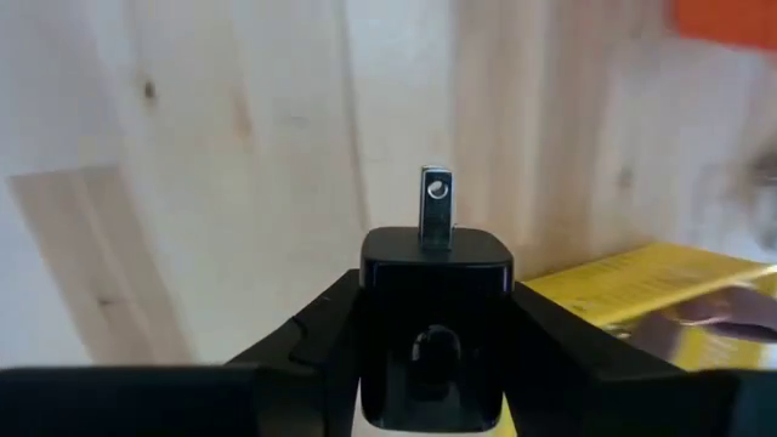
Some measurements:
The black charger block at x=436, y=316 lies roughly 28 millimeters from the fingertips.
